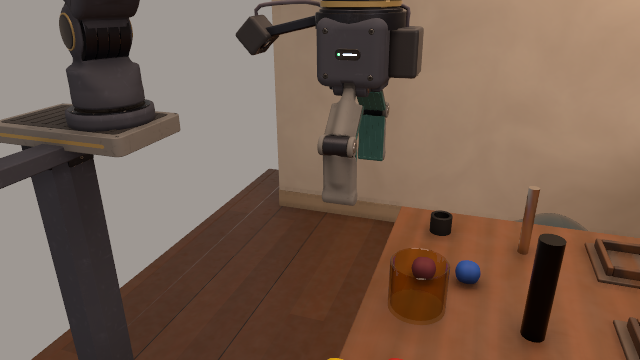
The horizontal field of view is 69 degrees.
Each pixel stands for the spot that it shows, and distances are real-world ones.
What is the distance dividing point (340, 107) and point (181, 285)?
6.087 feet

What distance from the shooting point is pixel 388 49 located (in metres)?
0.340

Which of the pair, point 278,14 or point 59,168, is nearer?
point 59,168

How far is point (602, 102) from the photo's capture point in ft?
6.635

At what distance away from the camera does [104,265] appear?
2.911ft

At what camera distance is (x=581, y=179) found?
2165 mm

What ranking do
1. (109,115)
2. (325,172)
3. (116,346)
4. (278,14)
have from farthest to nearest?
(278,14) → (116,346) → (109,115) → (325,172)

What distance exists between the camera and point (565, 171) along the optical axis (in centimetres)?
217.5

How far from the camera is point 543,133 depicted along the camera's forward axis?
84.49 inches

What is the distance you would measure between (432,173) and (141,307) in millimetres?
1506

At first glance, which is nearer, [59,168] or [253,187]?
[59,168]

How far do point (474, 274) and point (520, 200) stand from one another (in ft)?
6.012

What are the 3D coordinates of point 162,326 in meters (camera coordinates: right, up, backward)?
(-0.602, -0.560, -1.767)

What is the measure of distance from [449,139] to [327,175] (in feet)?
6.771

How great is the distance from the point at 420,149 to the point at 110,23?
6.178 ft

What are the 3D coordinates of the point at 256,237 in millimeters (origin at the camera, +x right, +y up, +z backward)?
(-330, -299, -2403)

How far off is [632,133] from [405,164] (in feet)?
3.312

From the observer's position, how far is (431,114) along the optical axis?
2282 mm

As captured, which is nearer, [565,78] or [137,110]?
[137,110]

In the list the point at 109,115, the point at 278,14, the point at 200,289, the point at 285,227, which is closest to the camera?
the point at 109,115

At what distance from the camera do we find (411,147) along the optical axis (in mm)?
2376

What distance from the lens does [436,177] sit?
7.842 ft

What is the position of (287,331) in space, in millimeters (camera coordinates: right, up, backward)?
(-122, -569, -1738)
